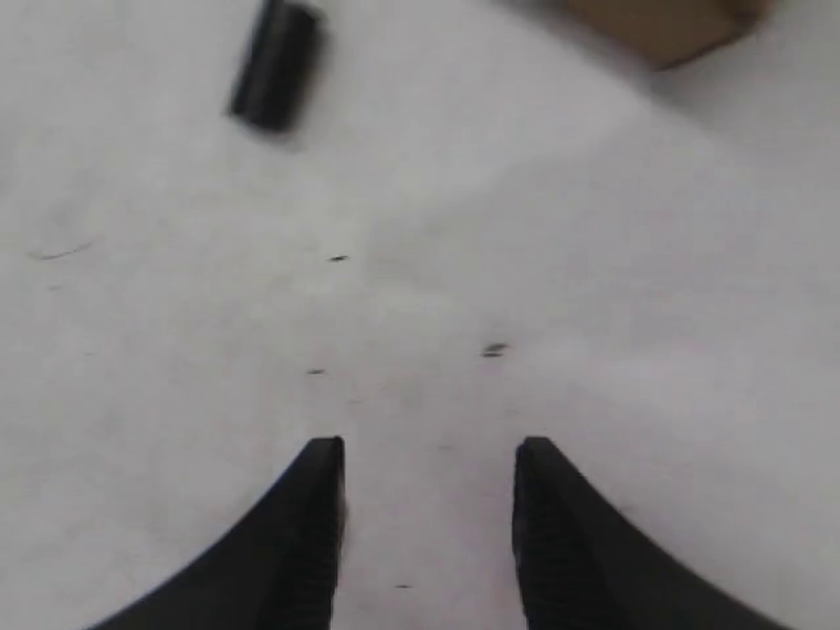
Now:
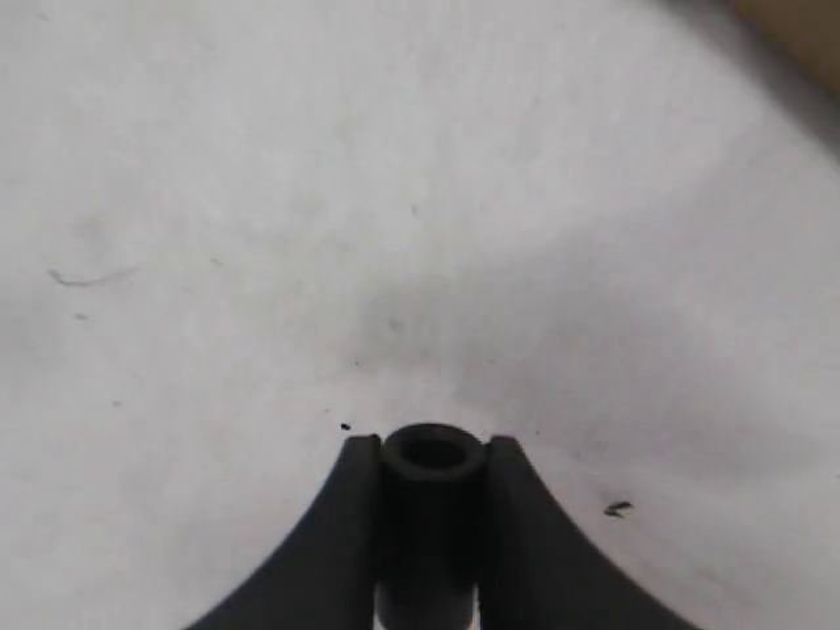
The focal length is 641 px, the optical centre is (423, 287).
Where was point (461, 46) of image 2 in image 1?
out of view
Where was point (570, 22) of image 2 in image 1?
out of view
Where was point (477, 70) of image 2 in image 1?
out of view
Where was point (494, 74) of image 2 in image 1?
out of view
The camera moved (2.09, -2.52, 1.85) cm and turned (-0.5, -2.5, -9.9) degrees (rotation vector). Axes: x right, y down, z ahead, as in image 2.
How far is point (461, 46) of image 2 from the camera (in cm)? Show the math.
Match in image 1: out of view, so can't triangulate
Estimated depth ≈ 15.2 cm
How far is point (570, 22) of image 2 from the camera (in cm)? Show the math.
Match in image 1: out of view, so can't triangulate
Estimated depth ≈ 14.9 cm
